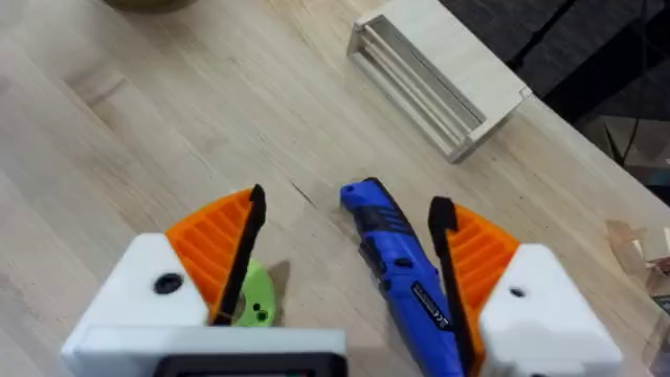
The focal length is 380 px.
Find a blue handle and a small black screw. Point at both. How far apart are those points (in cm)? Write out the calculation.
Blue handle: pixel (392, 250), depth ≈ 34.7 cm
Small black screw: pixel (169, 283), depth ≈ 12.3 cm
Gap in the image plane ≈ 10.6 cm
Depth gap = 34.7 − 12.3 = 22.4 cm
Total distance = √(gap in the image plane² + depth gap²) = √(10.6² + 22.4²) = 24.8 cm
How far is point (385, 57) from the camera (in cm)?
44.2
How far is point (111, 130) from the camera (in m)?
0.376
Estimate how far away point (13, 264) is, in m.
0.319
